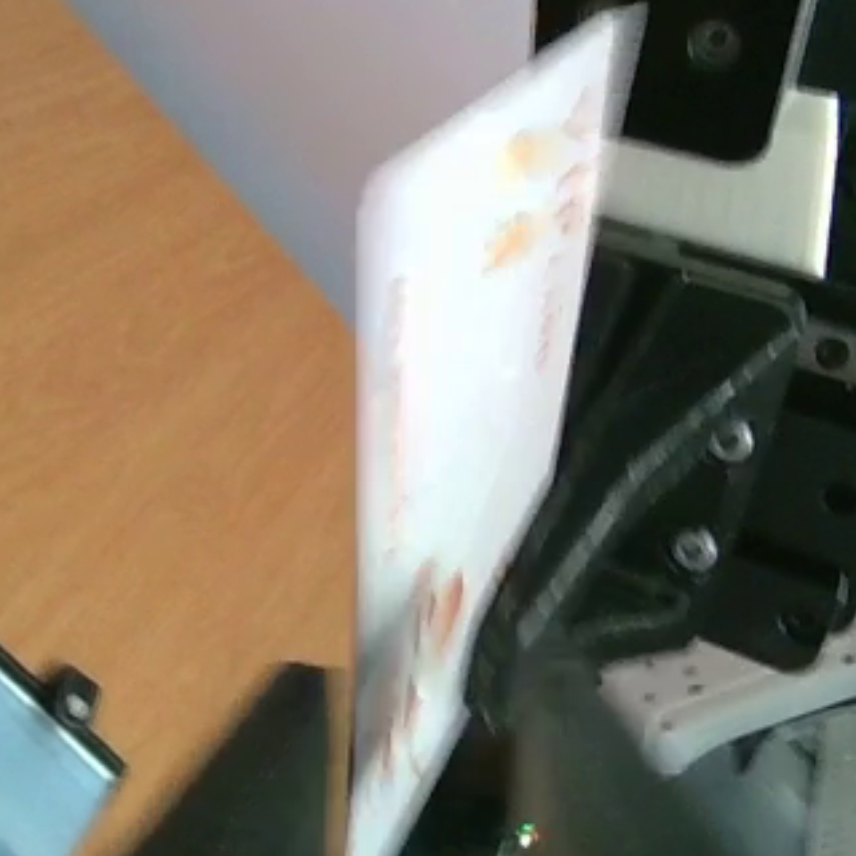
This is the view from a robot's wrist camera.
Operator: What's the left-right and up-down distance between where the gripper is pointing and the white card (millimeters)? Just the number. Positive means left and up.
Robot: (-4, 43)
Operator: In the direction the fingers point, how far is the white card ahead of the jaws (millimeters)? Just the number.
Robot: 13
